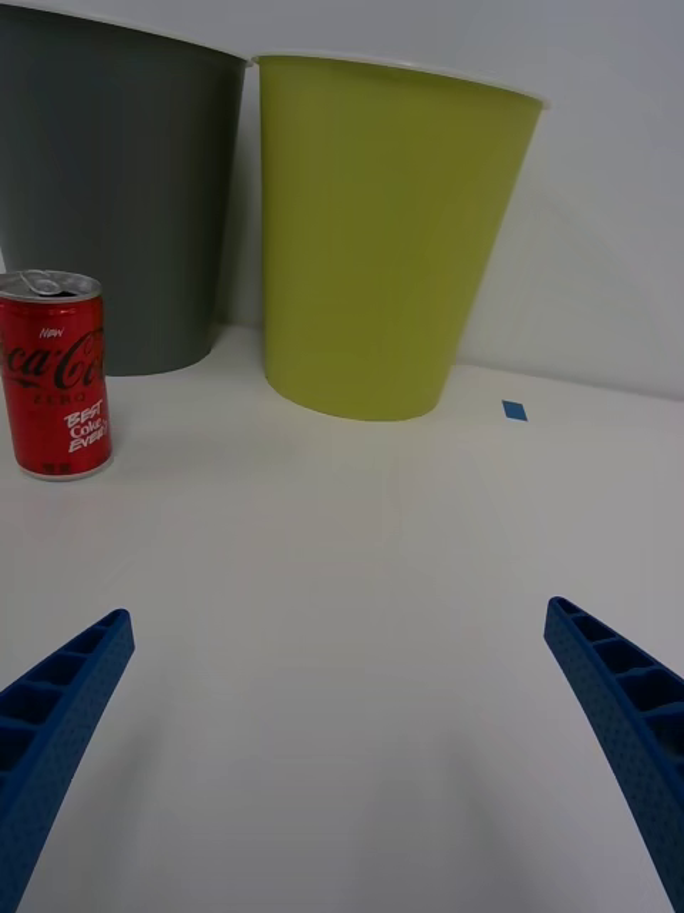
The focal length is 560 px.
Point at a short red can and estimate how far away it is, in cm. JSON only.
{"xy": [53, 374], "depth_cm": 27.9}
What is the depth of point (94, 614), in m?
0.238
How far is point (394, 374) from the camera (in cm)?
41.5
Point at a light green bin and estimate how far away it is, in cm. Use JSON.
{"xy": [382, 234], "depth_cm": 35.5}
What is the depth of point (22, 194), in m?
0.364
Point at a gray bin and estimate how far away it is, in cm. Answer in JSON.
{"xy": [114, 200], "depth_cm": 36.8}
